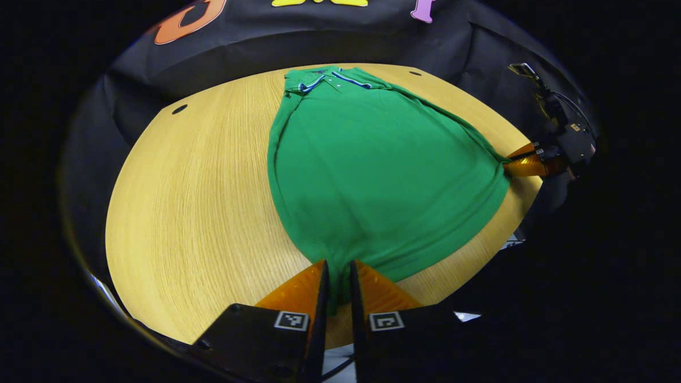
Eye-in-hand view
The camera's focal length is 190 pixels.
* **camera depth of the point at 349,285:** 0.120 metres
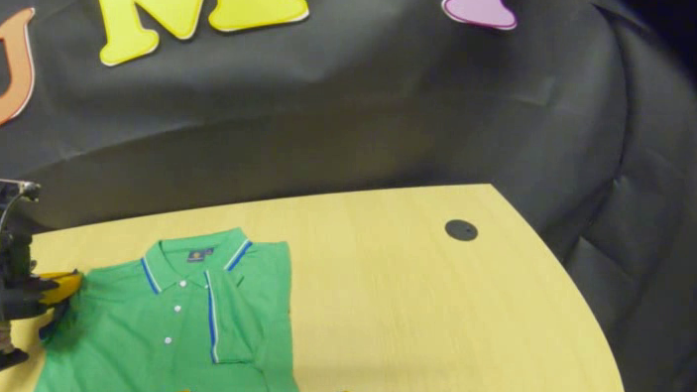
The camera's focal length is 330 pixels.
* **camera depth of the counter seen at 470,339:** 0.305 metres
